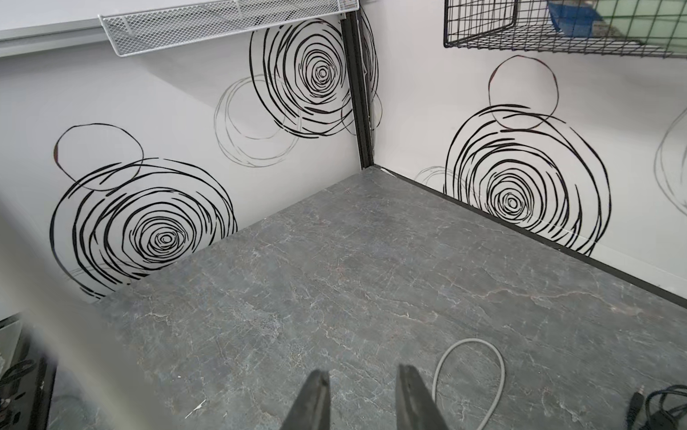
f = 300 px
Check: the spot at x=123, y=139 nearer than 400 millimetres to camera? (yes/no) Answer: No
Check: the spot at x=348, y=300 nearer than 200 millimetres to camera? (yes/no) Answer: No
Check: the spot at x=502, y=151 nearer than 200 millimetres to camera? (yes/no) Answer: No
Check: the spot at x=569, y=29 nearer than 200 millimetres to camera? (yes/no) Answer: No
Check: the spot at x=82, y=168 nearer than 300 millimetres to camera? (yes/no) Answer: No
Check: the spot at x=92, y=240 nearer than 330 millimetres to camera? (yes/no) Answer: No
Please compute the straight-line distance between the spot at x=11, y=7 and the spot at x=348, y=300. A rough figure will do. Write numbers in words. Answer: Six hundred thirty millimetres
Looking at this photo, what's the depth of the spot at x=11, y=7? A rough figure will do. Write numbers in words. Answer: Four hundred fifty-three millimetres
